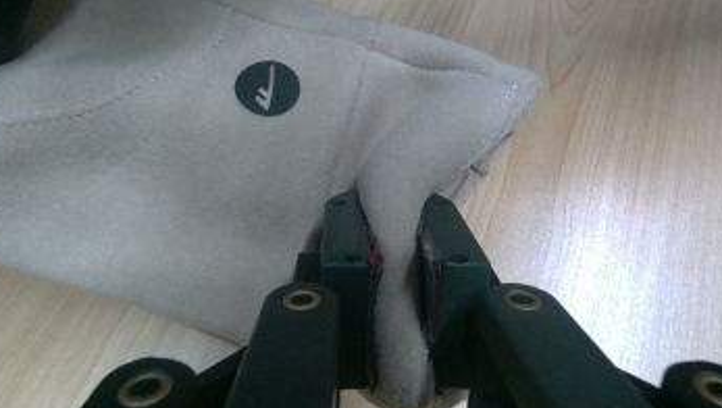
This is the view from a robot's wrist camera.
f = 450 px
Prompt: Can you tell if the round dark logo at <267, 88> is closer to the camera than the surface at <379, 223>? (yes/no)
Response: No

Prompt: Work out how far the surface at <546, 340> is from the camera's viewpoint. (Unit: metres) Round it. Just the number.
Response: 0.06

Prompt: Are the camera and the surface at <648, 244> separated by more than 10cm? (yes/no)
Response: Yes

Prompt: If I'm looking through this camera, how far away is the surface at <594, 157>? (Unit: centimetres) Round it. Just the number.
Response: 18

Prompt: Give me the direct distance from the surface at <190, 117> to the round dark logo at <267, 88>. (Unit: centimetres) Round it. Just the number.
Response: 3

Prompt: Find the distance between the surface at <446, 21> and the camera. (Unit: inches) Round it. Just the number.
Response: 9

